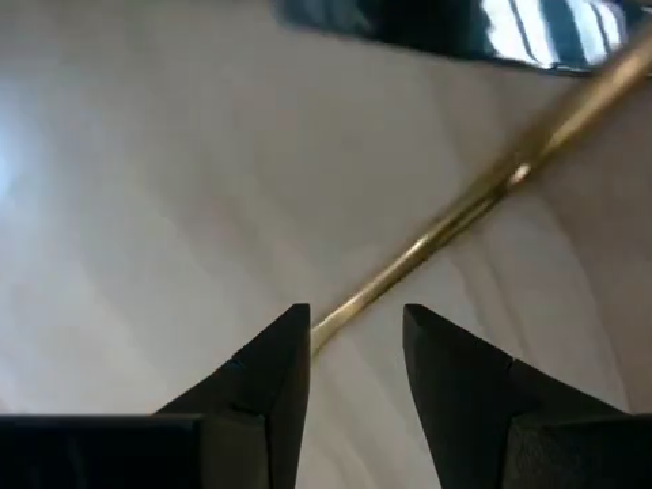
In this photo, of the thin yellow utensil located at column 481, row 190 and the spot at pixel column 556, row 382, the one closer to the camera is the spot at pixel column 556, row 382.
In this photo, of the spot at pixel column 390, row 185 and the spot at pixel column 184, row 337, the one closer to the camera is the spot at pixel column 390, row 185.
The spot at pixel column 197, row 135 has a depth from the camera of 124 mm.
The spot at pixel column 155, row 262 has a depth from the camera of 144 mm.
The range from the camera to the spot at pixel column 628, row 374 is 124 mm.
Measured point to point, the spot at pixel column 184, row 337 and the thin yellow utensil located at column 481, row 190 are 108 mm apart.
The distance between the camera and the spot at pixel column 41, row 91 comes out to 131 mm.
